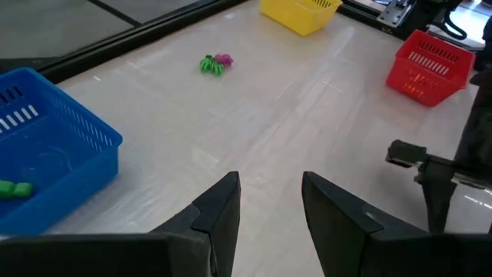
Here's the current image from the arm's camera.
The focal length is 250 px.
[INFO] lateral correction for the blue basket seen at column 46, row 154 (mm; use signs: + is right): -237
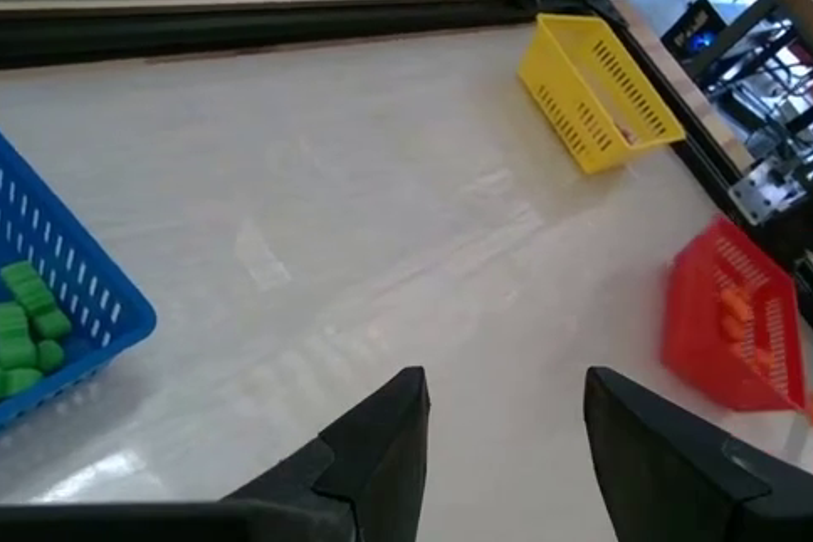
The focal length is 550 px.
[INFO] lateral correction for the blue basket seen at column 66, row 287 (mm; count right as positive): -172
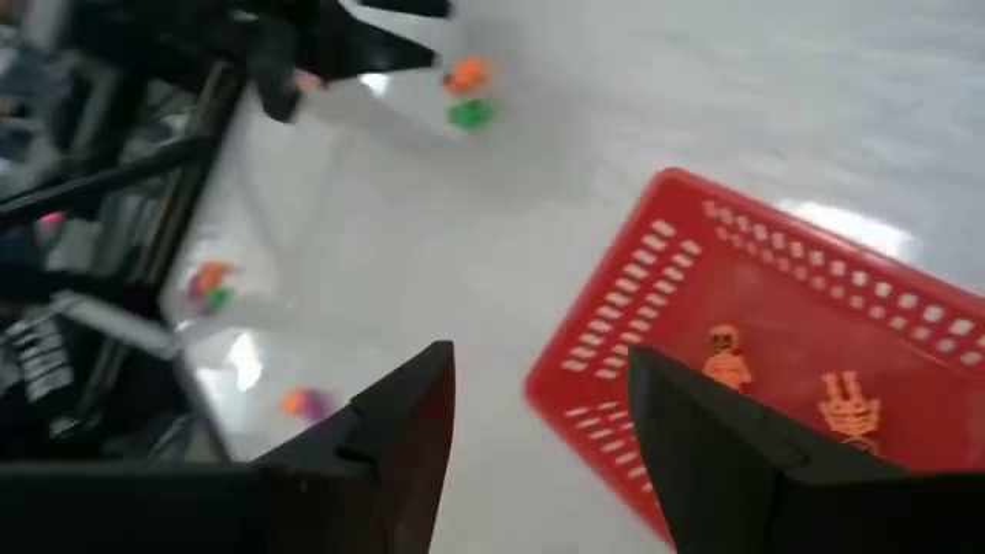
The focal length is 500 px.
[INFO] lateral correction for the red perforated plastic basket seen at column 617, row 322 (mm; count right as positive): 40
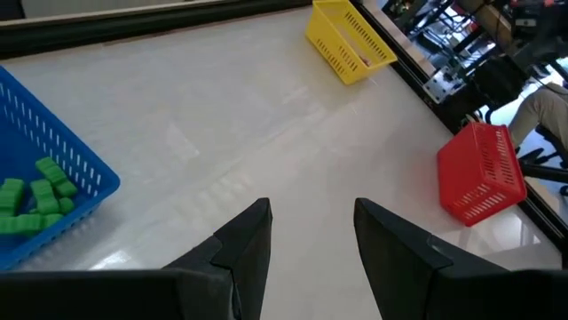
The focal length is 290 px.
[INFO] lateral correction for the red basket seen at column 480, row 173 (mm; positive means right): 274
